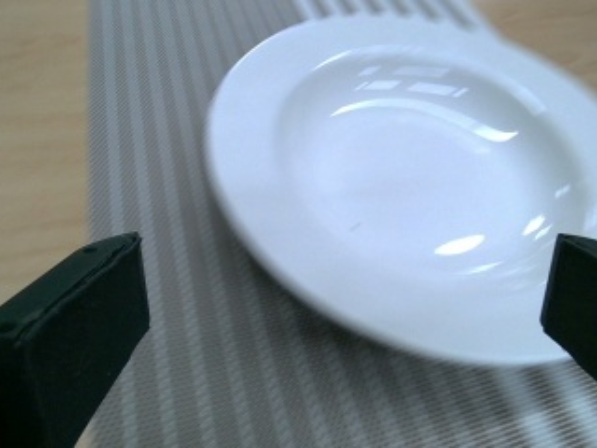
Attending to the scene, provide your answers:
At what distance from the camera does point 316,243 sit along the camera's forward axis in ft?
0.516

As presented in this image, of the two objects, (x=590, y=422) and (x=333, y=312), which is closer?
(x=333, y=312)

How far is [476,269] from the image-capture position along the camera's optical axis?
0.185 metres

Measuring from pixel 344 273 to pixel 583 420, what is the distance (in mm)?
114

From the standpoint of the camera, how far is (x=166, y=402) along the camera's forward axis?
0.149m

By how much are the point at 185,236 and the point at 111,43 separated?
0.544ft

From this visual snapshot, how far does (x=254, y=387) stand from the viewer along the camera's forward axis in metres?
0.154

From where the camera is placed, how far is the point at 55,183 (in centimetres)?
19.9

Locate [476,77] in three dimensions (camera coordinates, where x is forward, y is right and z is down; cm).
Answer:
(23.6, 10.5, -8.7)

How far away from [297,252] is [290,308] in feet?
0.114

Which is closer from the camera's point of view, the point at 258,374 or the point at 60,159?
the point at 258,374

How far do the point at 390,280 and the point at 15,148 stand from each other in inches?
7.84

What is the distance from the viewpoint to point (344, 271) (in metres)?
0.150

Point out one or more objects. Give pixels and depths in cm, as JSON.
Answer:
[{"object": "plate", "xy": [433, 178], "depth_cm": 21.5}]

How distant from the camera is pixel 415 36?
244 millimetres

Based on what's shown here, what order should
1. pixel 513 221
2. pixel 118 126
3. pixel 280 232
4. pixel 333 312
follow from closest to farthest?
pixel 333 312 → pixel 280 232 → pixel 513 221 → pixel 118 126

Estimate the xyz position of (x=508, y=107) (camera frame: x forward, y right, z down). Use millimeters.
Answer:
(230, 122, -67)

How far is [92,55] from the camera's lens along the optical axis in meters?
0.262
